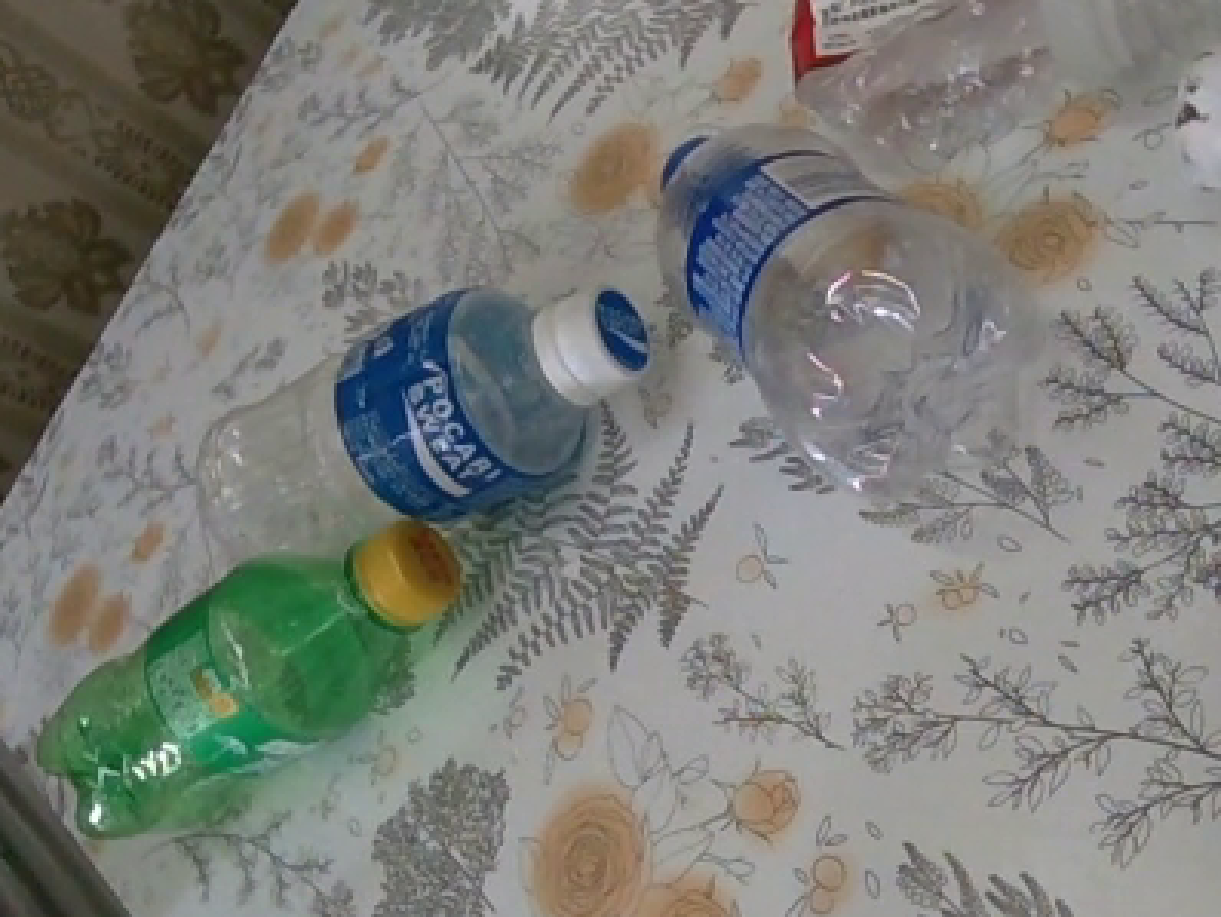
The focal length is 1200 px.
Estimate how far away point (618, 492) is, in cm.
36.9
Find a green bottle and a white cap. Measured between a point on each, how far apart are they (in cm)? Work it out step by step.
Green bottle: at (286, 651), depth ≈ 36.0 cm
White cap: at (593, 345), depth ≈ 33.7 cm
Difference in the image plane ≈ 13.0 cm
Depth difference = 36.0 - 33.7 = 2.3 cm
Total distance = sqrt(difference in the image plane^2 + depth difference^2) = sqrt(13.0^2 + 2.3^2) = 13.2 cm
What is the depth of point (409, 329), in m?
0.35
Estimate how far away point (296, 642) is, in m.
0.36
